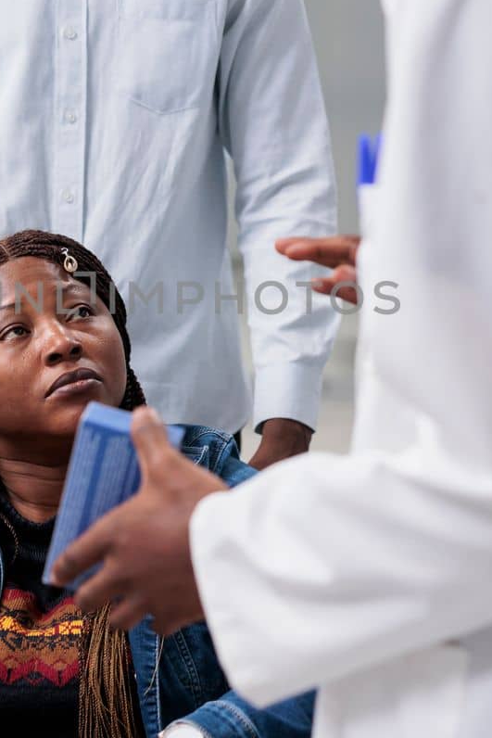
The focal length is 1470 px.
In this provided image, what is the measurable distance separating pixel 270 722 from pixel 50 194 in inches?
30.9

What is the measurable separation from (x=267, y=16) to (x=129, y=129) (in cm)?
25

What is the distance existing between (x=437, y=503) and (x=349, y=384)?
5529mm

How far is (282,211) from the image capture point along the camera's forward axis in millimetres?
1912

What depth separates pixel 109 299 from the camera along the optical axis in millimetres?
1746

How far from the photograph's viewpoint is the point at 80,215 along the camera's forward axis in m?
1.86

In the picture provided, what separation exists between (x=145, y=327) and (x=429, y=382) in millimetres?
1138

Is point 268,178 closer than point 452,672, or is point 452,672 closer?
point 452,672

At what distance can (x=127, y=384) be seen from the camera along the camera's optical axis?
1.75m

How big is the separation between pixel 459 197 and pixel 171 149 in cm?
114

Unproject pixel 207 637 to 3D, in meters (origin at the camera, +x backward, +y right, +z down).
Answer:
(-1.55, -0.04, 0.28)

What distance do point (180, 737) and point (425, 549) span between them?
0.67 m

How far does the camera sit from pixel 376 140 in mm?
1171

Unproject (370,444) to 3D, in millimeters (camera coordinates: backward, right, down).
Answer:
(-850, 71, 43)

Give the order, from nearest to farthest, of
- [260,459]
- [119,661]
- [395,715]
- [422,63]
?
[422,63]
[395,715]
[119,661]
[260,459]

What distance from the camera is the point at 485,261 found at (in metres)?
0.76

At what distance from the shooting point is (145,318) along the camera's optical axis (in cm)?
188

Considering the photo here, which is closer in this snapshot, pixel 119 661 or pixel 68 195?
pixel 119 661

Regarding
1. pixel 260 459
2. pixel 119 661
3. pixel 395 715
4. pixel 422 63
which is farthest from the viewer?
pixel 260 459

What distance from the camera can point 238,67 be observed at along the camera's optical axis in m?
1.92

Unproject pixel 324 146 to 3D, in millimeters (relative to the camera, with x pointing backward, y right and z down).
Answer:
(-1955, 105, -297)

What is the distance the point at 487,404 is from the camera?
2.48ft
